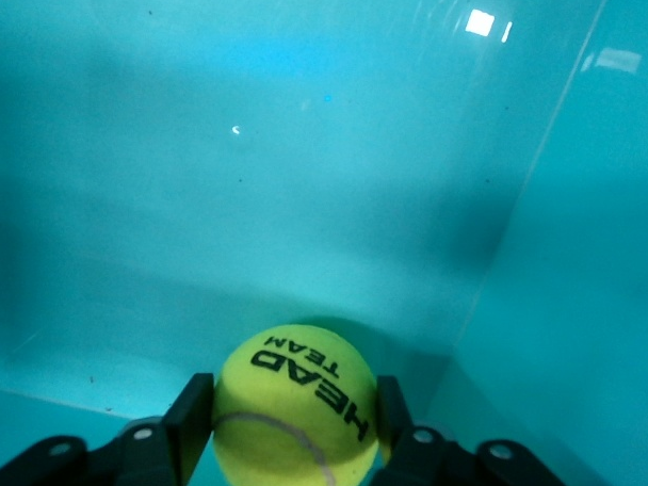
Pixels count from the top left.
Please identify which of the spot at pixel (215, 294) and the ball at (295, 436) is nearest the camera.
That's the ball at (295, 436).
Tell me the distance from the viewpoint to the spot at pixel (357, 189). Use cm. Round it.
The depth is 16 cm.
Tell me which of the spot at pixel (38, 259) and the spot at pixel (246, 10) sits nearer to the lens.
The spot at pixel (246, 10) is the nearer one.
